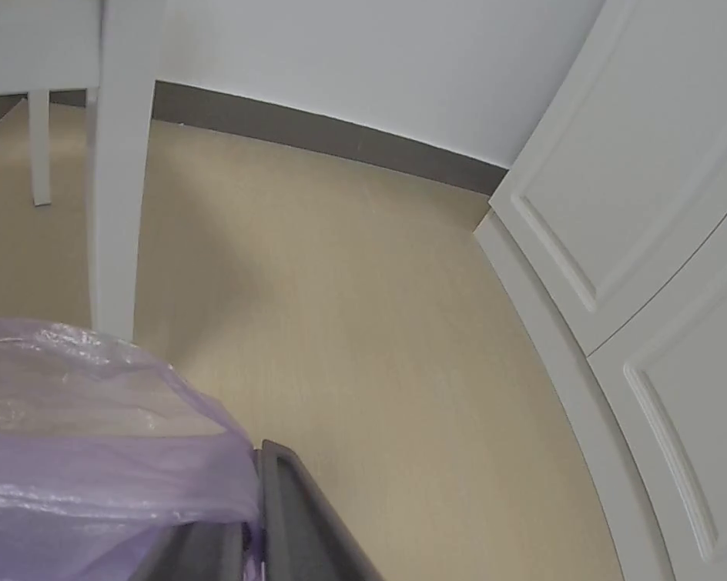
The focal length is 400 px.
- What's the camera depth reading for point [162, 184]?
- 61.2 cm.
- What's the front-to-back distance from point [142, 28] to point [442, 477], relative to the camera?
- 37.3 cm.
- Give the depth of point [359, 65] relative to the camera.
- 78.1 cm.
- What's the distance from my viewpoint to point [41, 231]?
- 43.4 cm.
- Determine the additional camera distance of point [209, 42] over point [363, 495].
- 22.7 cm.
